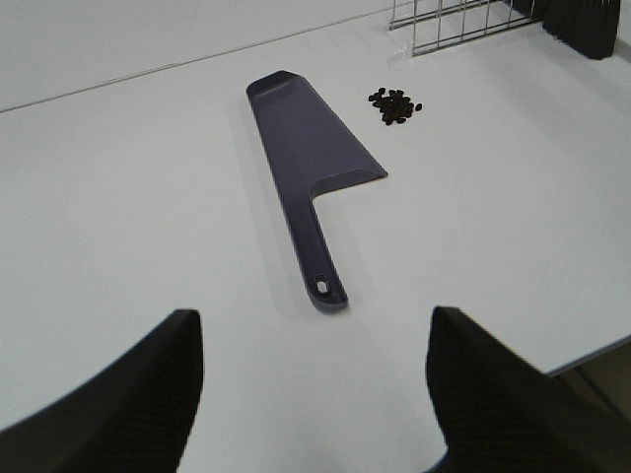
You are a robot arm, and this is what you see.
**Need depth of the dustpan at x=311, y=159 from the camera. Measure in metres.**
I'd say 0.537 metres.

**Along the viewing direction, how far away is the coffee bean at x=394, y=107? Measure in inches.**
Roughly 23.2 inches.

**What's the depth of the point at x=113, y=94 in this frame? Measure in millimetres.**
That's 664 millimetres.

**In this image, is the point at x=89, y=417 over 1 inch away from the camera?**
Yes.

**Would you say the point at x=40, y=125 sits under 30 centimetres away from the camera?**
No.

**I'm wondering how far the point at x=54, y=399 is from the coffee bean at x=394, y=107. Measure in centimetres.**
Around 45.5 centimetres, point to point.

